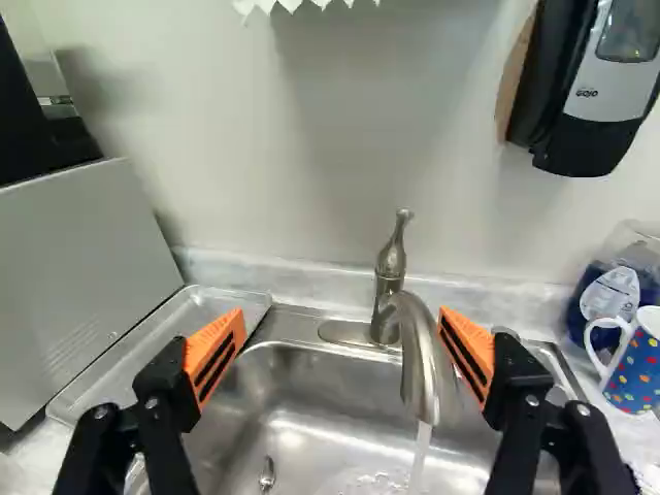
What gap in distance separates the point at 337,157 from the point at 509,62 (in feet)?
0.863

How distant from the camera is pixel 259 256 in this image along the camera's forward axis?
573 mm

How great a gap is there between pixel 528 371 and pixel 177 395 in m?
0.158

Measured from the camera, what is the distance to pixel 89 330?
16.02 inches

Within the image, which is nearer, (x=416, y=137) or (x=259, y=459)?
(x=416, y=137)

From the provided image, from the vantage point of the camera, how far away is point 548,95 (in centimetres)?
26.4

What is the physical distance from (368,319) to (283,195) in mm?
309

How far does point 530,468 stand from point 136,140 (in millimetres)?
702

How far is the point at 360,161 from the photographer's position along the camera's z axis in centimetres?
41.9

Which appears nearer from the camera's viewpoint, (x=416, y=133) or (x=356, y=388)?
(x=416, y=133)

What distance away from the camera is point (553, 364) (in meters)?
0.417

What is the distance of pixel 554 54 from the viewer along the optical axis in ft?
0.831

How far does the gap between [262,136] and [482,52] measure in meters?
0.346

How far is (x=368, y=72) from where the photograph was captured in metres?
0.351

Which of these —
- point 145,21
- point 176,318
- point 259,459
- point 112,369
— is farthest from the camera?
point 176,318

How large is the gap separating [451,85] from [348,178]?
19.9 cm

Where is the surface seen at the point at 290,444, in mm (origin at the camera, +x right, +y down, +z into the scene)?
(-99, 381, 500)

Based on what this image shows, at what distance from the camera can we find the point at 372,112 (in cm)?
37.6

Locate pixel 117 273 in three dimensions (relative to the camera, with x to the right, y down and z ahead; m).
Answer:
(-0.402, 0.028, 0.443)

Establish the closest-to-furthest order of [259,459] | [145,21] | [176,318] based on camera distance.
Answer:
[145,21] → [259,459] → [176,318]

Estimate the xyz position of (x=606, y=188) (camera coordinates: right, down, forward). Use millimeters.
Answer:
(396, -104, 352)

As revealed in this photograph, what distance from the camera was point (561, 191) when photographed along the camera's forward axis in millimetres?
372

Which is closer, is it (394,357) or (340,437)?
(394,357)
